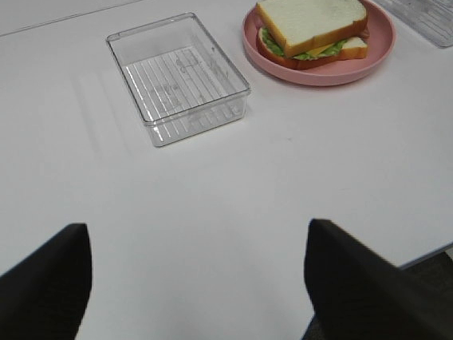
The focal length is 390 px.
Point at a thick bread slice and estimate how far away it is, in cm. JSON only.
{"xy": [306, 19], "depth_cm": 53.2}
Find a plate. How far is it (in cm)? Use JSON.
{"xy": [342, 71], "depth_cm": 53.4}
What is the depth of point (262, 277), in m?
0.36
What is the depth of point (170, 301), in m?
0.35
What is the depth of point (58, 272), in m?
0.09
